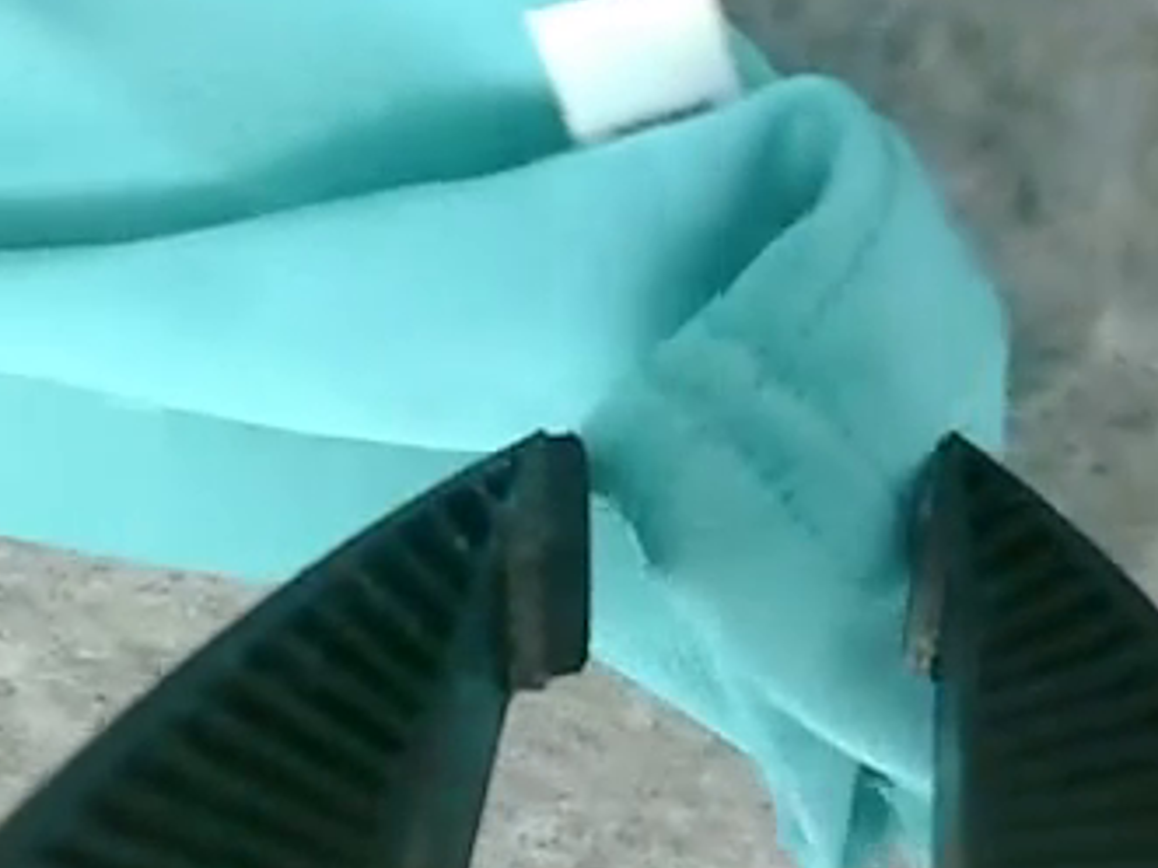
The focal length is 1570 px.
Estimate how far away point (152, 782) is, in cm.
9.0
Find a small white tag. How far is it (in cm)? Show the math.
Location: (631, 47)
Endpoints: (548, 82), (724, 25)
Span in the image = √((724 − 548)² + (82 − 25)²) = 185 px
Actual span ≈ 1.5 cm
Depth = focal length × actual span ÷ span in the image = 1570 × 1.5 ÷ 185 = 12.7 cm
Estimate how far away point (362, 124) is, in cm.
13.0
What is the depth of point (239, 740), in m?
0.09
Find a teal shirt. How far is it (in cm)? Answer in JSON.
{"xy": [71, 19], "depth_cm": 12.6}
